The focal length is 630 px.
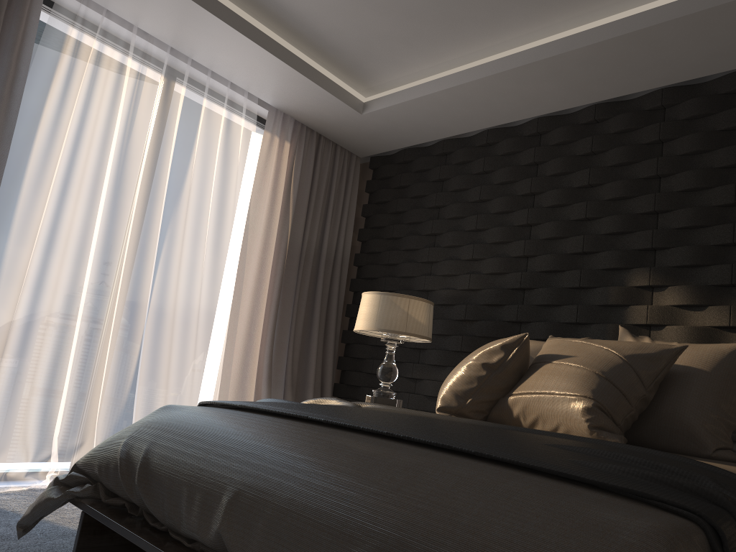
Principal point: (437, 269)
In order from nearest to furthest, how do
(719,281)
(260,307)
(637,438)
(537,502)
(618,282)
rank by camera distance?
(537,502) → (637,438) → (719,281) → (618,282) → (260,307)

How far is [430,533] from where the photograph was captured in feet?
3.60

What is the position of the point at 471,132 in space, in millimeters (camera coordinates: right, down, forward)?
(239, -970, 4472)

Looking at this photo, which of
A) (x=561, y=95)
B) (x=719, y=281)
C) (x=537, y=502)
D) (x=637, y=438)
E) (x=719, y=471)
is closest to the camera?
(x=537, y=502)

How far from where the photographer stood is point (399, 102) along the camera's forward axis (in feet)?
13.3

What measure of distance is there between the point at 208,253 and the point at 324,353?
1.18m

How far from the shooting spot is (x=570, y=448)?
4.95 feet

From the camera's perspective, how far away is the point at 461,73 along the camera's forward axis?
3723 mm

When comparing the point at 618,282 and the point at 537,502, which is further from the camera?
the point at 618,282

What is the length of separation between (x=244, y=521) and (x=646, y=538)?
0.88 meters

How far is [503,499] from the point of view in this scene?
112 cm

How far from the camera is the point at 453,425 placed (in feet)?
6.01

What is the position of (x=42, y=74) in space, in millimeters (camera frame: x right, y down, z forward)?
(-1972, -976, 3159)

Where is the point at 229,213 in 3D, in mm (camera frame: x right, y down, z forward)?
(-1343, -361, 4086)

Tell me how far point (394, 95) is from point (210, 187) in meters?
1.30

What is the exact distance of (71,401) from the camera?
10.9 feet

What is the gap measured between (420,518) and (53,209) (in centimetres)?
297

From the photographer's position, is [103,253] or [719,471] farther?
[103,253]

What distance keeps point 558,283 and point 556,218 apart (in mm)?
398

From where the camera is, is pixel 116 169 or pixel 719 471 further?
pixel 116 169

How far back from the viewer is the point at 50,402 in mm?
3177

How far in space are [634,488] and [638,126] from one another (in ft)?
8.93

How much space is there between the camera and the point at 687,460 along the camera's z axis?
1.62m
